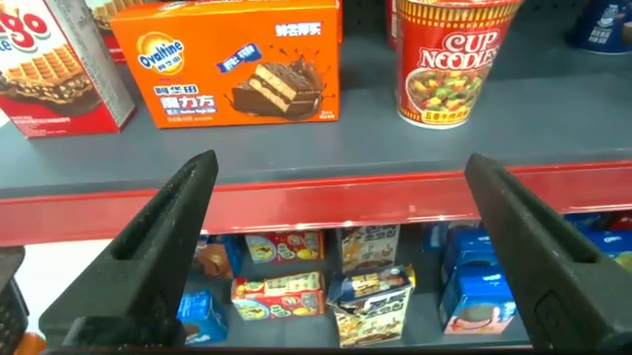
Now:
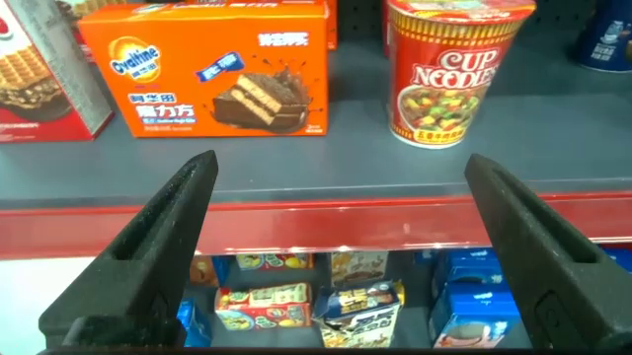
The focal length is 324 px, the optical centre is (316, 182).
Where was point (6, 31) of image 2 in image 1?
[45, 30]
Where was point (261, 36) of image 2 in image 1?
[278, 27]
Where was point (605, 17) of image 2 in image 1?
[600, 1]
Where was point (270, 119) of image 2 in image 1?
[285, 107]
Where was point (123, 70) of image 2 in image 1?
[150, 64]
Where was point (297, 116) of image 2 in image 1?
[311, 103]
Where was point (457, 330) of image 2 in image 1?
[468, 312]
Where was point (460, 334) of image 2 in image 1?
[471, 317]
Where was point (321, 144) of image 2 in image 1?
[333, 129]
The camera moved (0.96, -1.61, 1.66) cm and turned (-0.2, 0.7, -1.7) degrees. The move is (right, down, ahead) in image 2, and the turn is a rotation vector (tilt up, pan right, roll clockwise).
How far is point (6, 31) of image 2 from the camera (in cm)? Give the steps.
In image 1: (45, 30)
Lens distortion: small
Without the rotation = (45, 30) rotated by (0.2, -0.7, 1.7) degrees = (42, 19)
Disparity in x = 42 − 6 = 36 px
Pixels from centre = 42 − 316 = -274 px
Depth = (focal length × move right − pixels from centre × move ahead) / disparity = (324 × 0.96 − (-274) × 1.66) / 36 = (311.04 − (-454.84)) / 36 = 765.88 / 36 = 21.3 cm
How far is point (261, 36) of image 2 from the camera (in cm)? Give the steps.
In image 1: (278, 27)
Lens distortion: small
Without the rotation = (278, 27) rotated by (0.2, -0.7, 1.7) degrees = (279, 24)
Disparity in x = 279 − 261 = 18 px
Pixels from centre = 279 − 316 = -37 px
Depth = (focal length × move right − pixels from centre × move ahead) / disparity = (324 × 0.96 − (-37) × 1.66) / 18 = (311.04 − (-61.42)) / 18 = 372.46 / 18 = 20.7 cm
